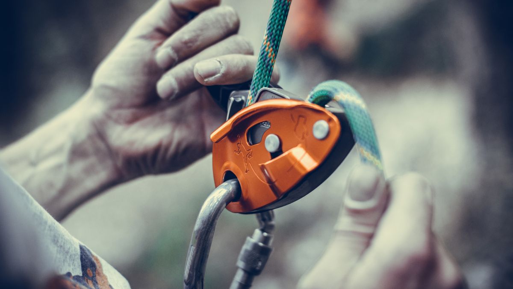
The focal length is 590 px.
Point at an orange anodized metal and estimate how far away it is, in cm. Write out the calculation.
Pixel: (259, 160)
Edge pixels: (215, 185), (331, 113)
Apparent size = √((331 - 215)² + (185 - 113)²) = 137 px
Real size ≈ 8.7 cm
Depth = focal length · real size / apparent size = 590 · 8.7 / 137 = 37.5 cm
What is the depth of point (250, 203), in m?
0.392
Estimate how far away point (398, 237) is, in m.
0.309
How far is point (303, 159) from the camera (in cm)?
35.4
